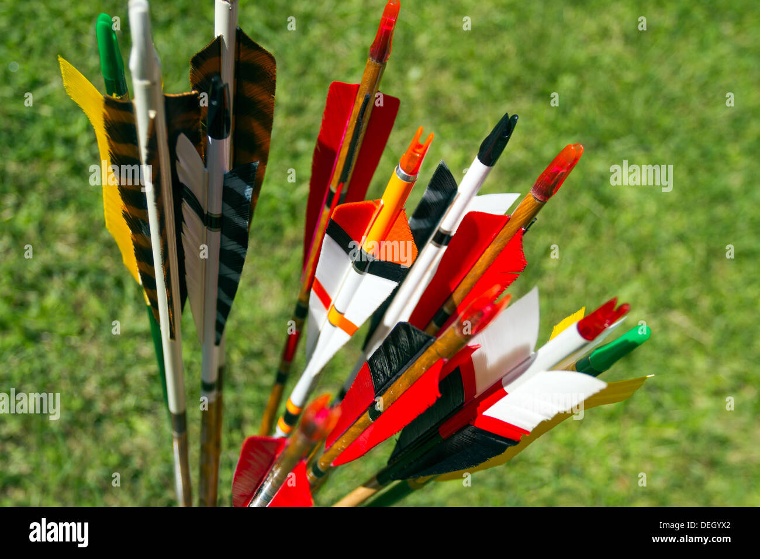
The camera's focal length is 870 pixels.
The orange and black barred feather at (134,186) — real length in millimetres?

92 mm.

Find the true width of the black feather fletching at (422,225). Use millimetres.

13 mm.

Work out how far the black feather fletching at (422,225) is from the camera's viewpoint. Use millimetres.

405 mm.

